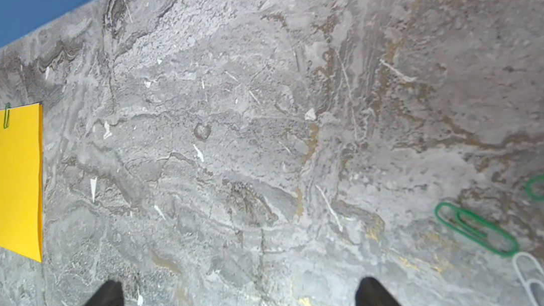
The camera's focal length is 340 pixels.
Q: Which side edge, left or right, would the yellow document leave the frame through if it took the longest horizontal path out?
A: Right.
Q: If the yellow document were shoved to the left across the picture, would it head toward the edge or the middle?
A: The edge.
